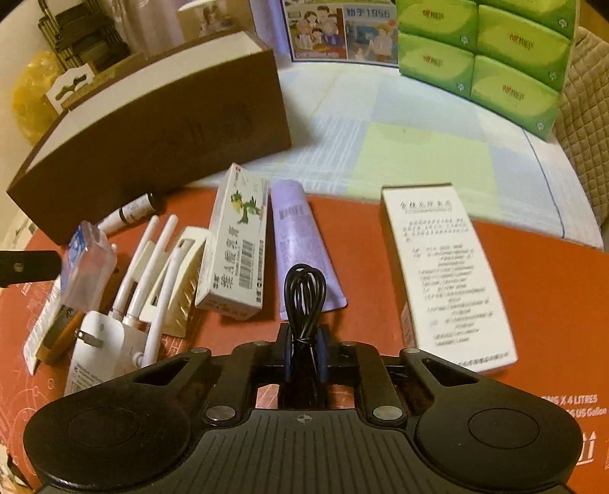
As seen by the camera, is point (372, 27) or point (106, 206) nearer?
point (106, 206)

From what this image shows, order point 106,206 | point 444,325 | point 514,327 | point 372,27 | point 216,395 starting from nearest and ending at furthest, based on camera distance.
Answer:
point 216,395 → point 444,325 → point 514,327 → point 106,206 → point 372,27

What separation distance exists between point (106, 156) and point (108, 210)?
76mm

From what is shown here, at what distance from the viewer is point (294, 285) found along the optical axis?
14.7 cm

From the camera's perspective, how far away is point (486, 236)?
0.670ft

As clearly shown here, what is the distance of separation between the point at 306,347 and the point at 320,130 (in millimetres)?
274

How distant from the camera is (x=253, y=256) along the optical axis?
0.645 ft

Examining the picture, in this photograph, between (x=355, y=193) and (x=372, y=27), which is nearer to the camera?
(x=355, y=193)

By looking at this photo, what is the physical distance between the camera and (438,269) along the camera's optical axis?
157 mm

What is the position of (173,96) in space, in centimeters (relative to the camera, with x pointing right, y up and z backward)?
(-11.6, 14.9, -20.3)

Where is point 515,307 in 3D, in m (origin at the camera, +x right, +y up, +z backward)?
(0.157, -0.033, -0.167)

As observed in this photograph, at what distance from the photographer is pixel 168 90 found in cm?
19.6

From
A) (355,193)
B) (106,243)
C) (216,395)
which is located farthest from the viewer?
(355,193)

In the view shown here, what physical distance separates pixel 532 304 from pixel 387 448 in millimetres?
198

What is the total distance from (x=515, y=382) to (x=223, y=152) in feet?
1.071

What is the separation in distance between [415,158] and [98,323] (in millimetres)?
318

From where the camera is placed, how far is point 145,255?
19.7 cm

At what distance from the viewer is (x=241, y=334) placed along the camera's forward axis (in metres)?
0.191

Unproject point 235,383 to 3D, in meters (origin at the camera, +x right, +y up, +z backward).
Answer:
(-0.018, -0.032, -0.068)

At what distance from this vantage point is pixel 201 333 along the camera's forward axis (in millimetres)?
194

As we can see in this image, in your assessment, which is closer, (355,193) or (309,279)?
(309,279)

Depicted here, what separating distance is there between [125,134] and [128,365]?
0.207 metres

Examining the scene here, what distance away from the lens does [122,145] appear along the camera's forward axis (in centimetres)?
22.0
